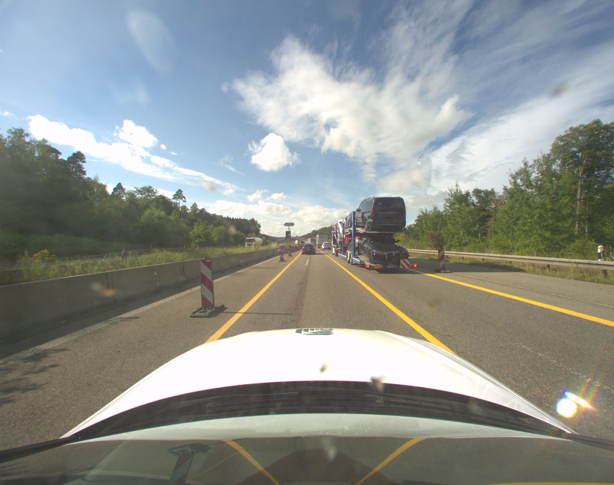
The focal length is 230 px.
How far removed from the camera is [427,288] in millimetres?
7484

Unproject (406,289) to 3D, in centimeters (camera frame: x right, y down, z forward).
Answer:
(306, 153, 742)

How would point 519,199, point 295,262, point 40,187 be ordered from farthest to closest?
point 40,187 → point 519,199 → point 295,262

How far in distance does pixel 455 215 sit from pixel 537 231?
14.7 meters

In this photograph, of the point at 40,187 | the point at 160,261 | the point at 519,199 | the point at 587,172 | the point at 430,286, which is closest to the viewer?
the point at 430,286

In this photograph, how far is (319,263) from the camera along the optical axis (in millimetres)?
16652

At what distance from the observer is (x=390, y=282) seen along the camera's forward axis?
8.59 meters

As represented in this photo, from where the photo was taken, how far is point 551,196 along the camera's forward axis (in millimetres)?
21324

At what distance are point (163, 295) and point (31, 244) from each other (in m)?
28.3

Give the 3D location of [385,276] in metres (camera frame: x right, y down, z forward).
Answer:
(3.31, 1.54, 10.24)

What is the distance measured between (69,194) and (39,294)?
54946 mm

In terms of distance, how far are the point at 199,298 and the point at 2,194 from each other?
49735 mm

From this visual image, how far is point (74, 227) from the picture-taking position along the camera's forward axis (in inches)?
1518

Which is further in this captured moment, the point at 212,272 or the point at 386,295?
the point at 386,295

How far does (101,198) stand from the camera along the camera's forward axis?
4882 centimetres

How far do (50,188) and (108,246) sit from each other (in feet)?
53.3

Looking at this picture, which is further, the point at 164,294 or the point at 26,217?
the point at 26,217

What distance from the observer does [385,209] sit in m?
11.3

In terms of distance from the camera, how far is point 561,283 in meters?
7.90

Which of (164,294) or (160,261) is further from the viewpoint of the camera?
(160,261)

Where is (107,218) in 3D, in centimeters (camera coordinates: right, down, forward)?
(-4144, -455, 4681)

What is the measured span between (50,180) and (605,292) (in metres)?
63.1

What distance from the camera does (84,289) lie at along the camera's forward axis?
17.9ft
